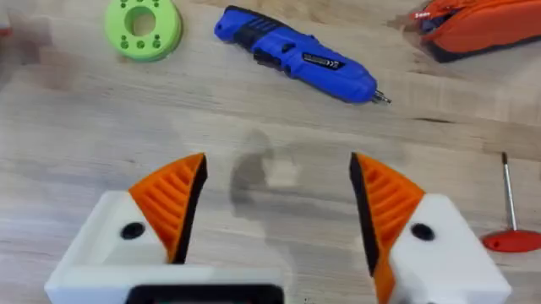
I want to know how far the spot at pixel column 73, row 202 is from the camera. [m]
Roughly 0.386 m
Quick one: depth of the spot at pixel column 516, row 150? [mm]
Roughly 405 mm
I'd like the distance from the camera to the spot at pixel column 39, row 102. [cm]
Roughly 38.7 cm
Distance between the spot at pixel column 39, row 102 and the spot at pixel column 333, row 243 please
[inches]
Roughly 16.2 in
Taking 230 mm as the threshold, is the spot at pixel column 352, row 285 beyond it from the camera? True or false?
True
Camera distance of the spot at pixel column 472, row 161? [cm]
Roughly 40.3 cm
